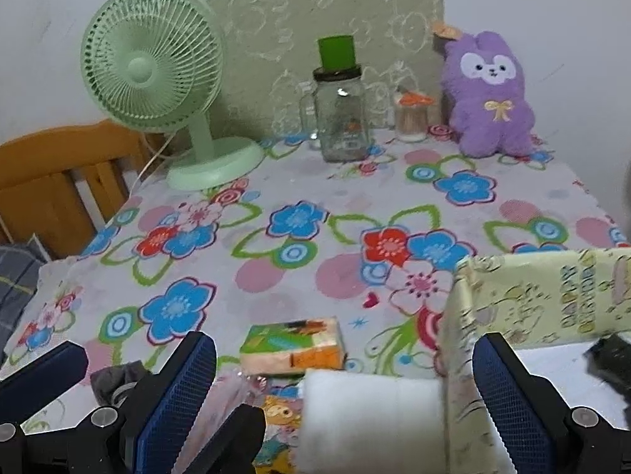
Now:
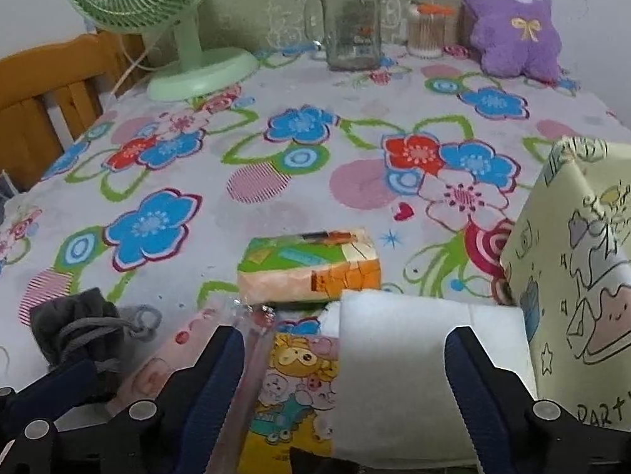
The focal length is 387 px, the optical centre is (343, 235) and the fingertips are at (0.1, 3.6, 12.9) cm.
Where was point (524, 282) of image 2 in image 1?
[446, 360]
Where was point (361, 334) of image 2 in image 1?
[316, 399]
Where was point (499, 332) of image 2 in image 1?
[418, 399]
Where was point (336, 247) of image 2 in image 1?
[308, 336]
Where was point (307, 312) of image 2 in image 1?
[293, 380]
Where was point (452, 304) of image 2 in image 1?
[384, 379]
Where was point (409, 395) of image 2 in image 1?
[348, 439]
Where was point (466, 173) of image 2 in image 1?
[427, 262]
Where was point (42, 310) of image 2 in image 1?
[101, 376]
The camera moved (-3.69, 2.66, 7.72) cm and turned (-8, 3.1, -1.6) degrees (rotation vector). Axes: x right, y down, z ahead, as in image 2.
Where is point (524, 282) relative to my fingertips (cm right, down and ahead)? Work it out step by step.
Same point in image 1: (446, 360)
Lens distortion: too large to triangulate
Depth ≈ 17.4 cm
Right of the camera ≈ 8.9 cm
Down from the camera ≈ 2.3 cm
Offset = (right, down, depth) − fingertips = (8.9, 2.3, 17.4) − (0.1, 3.6, 12.9) = (8.8, -1.3, 4.5) cm
Between the fingers? no
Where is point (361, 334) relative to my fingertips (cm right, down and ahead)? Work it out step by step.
Same point in image 1: (316, 399)
Lens distortion: small
With the camera's turn undone = (316, 399) rotated by (8, -3.1, 1.6) degrees = (293, 338)
Shift in x = 293 − 361 = -68 px
Pixels from centre = 293 − 343 = -50 px
Depth = (focal length × move right − pixels from centre × move ahead) / shift = (387 × (-3.69) − (-50) × 7.72) / (-68) = (-1428.03 − (-386)) / (-68) = -1042.03 / (-68) = 15.3 cm
Right of the camera = (x − centre x) × depth / focal length = (361 − 343) × 15.3 / 387 = 0.7 cm
Down from the camera = (y − centre y) × depth / focal length = (334 − 235) × 15.3 / 387 = 3.9 cm
Offset = (right, down, depth) − fingertips = (0.7, 3.9, 15.3) − (0.1, 3.6, 12.9) = (0.6, 0.3, 2.4) cm
Between the fingers? no
